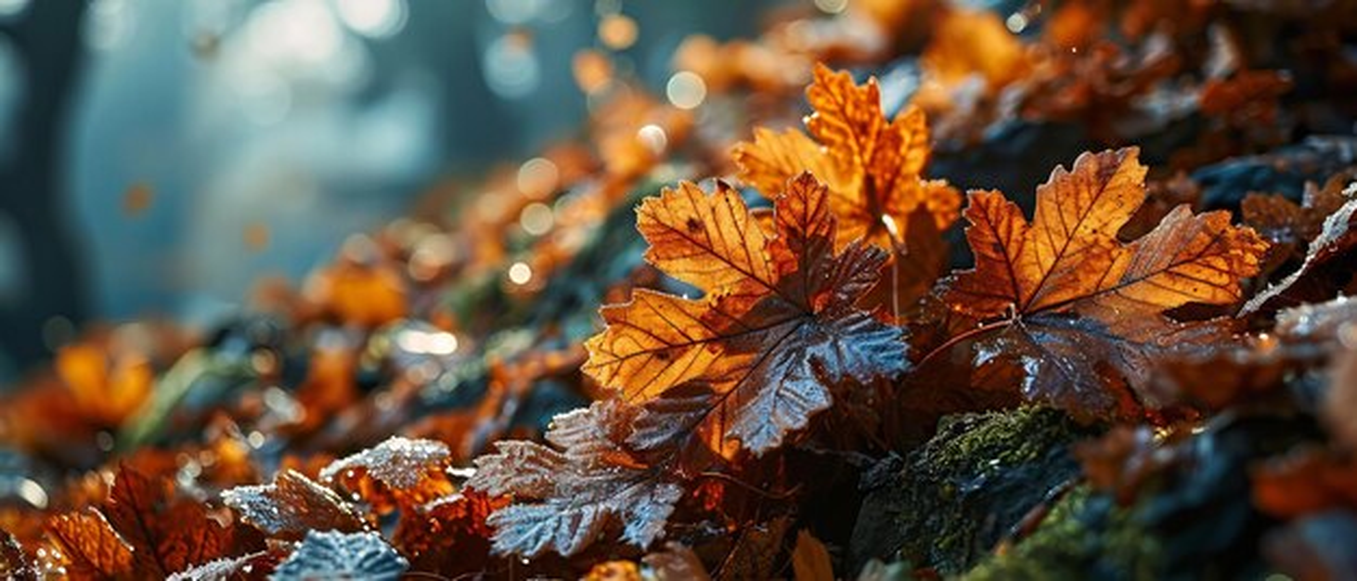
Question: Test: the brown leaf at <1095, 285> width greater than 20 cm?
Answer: no

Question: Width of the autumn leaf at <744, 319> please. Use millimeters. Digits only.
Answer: 83

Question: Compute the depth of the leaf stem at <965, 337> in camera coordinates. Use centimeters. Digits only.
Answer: 49.3

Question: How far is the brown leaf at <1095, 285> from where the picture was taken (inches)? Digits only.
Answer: 19.5

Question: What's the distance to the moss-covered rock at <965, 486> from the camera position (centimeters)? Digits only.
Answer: 49.2

